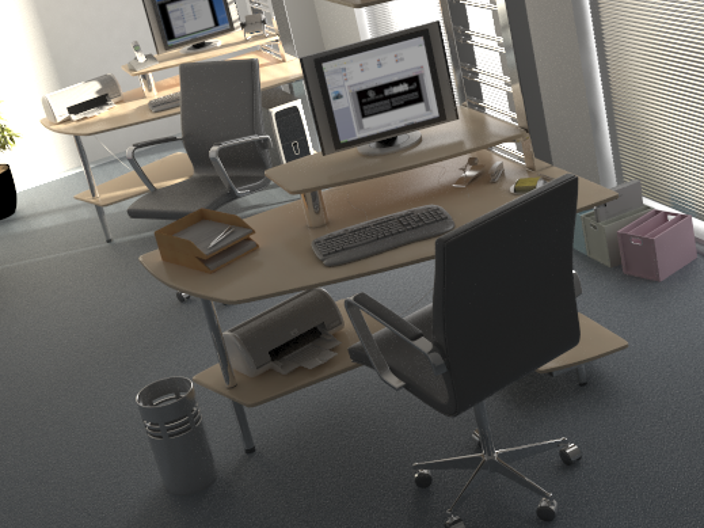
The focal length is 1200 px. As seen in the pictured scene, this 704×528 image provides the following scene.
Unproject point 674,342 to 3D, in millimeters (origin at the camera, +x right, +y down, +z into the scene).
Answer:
(1180, 287, 4535)

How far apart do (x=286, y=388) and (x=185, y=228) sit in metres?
0.71

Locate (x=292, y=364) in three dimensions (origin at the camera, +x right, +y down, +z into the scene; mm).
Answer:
(-218, 364, 4371)

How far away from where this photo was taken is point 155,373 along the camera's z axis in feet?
17.1

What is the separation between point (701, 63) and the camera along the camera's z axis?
190 inches

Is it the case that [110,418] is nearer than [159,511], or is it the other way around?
[159,511]

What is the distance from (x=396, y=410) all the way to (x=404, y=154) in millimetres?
951

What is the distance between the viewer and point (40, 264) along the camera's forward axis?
6.84 m

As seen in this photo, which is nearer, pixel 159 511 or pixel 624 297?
pixel 159 511

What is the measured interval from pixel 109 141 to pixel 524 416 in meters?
5.00

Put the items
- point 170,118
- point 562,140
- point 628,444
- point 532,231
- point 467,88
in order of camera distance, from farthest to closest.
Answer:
1. point 170,118
2. point 562,140
3. point 467,88
4. point 628,444
5. point 532,231

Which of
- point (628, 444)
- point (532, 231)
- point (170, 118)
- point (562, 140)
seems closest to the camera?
point (532, 231)

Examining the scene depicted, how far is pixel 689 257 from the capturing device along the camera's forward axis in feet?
16.7

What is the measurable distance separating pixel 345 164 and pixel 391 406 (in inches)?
36.3

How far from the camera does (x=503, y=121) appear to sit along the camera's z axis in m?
4.54

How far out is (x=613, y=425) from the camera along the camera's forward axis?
4129 mm

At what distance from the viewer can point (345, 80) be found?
4.32 metres

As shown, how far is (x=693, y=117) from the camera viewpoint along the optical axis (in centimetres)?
502

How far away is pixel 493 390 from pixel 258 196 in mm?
3767

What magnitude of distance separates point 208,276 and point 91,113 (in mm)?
2893

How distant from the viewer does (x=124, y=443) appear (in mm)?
4715

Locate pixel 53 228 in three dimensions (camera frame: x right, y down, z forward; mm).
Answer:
(-1859, -219, 7379)

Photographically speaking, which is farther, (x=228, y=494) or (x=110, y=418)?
(x=110, y=418)
